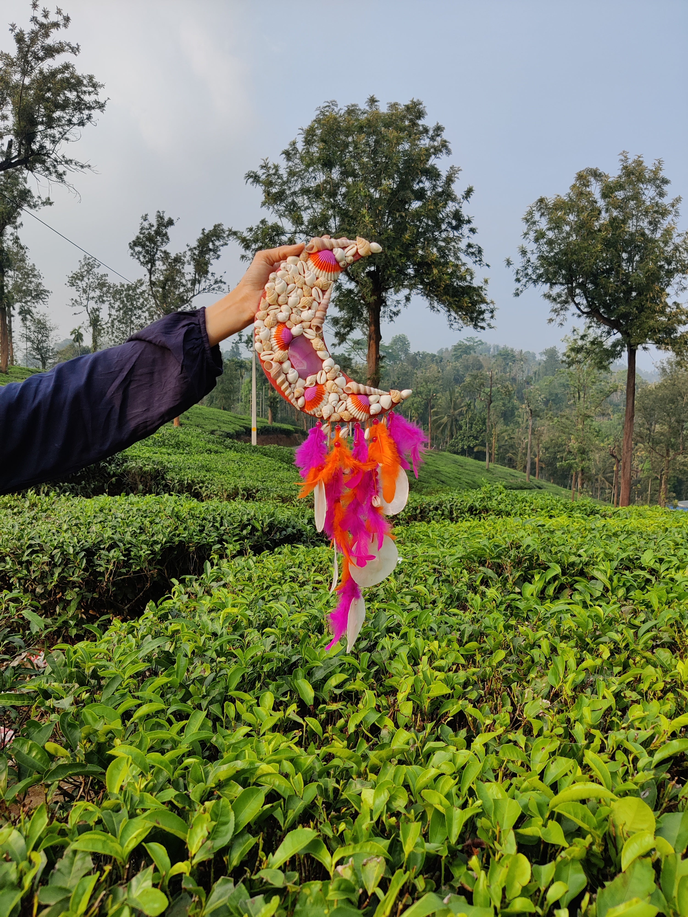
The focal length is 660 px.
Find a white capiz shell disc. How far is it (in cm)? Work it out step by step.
Location: (355, 622)
Endpoints: (349, 652), (360, 599)
Span in pixels = √((360 - 349)² + (652 - 599)²) = 54 px
True span ≈ 6.4 cm
Depth = focal length × true span / span in pixels = 660 × 6.4 / 54 = 78.2 cm
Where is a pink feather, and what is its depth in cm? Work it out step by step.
Location: (342, 611)
Endpoints: (329, 648), (352, 580)
Span in pixels = √((352 - 329)² + (648 - 580)²) = 72 px
True span ≈ 8.7 cm
Depth = focal length × true span / span in pixels = 660 × 8.7 / 72 = 79.7 cm
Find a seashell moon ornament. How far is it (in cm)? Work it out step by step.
Location: (352, 415)
Endpoints: (308, 243), (352, 647)
Span in pixels = √((352 - 308)² + (647 - 243)²) = 406 px
True span ≈ 45.7 cm
Depth = focal length × true span / span in pixels = 660 × 45.7 / 406 = 74.3 cm
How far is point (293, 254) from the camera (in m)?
0.744
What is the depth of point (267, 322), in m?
0.723
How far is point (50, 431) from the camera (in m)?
0.662
